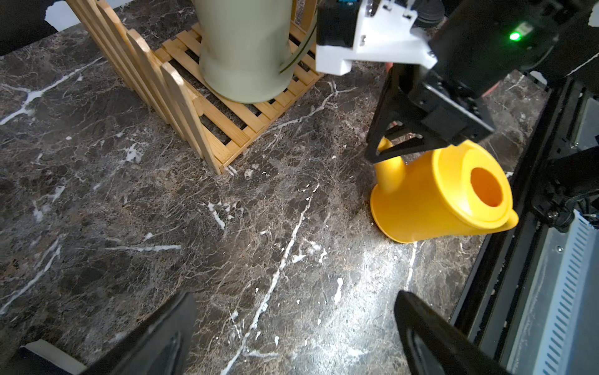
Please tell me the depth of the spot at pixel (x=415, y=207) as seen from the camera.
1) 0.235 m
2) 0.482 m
1)

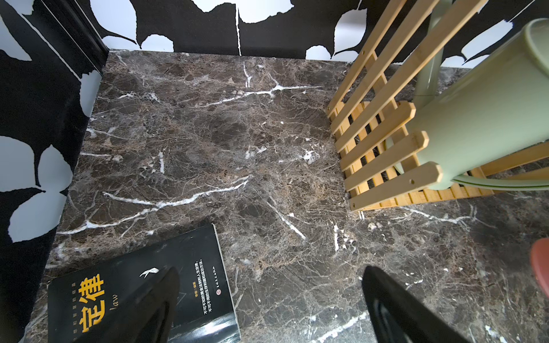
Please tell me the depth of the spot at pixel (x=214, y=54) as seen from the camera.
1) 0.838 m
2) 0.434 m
2)

